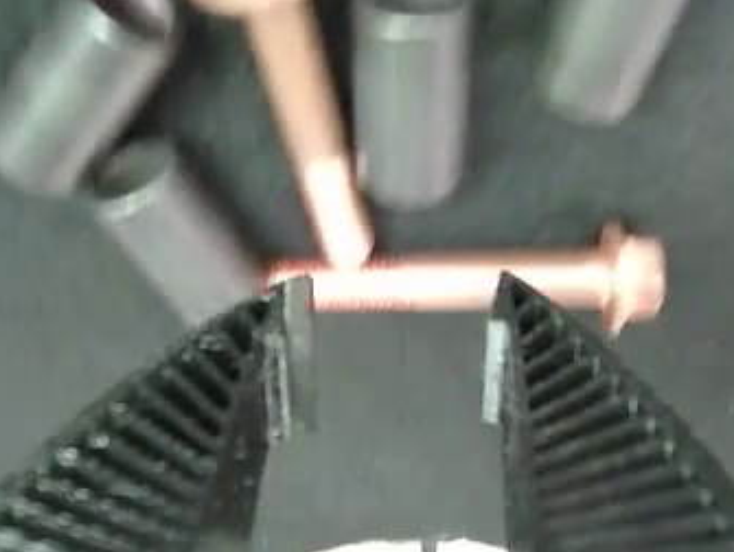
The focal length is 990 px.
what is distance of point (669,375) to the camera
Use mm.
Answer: 205 mm
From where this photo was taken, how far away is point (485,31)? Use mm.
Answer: 143 mm
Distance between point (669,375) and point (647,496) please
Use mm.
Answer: 118 mm
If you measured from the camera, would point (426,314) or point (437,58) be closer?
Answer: point (437,58)
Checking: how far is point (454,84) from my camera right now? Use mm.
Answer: 143 mm
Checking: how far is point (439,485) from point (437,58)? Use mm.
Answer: 126 mm
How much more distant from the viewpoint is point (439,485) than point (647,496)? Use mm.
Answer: 143 mm
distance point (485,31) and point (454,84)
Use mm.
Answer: 9 mm
